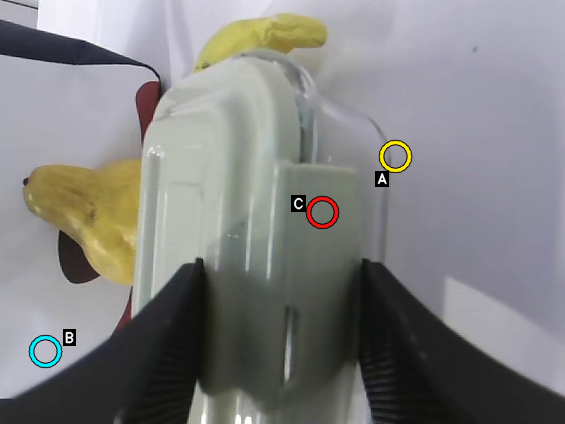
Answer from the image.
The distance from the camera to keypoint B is 27 cm.
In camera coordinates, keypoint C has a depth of 10 cm.
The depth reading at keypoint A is 16 cm.
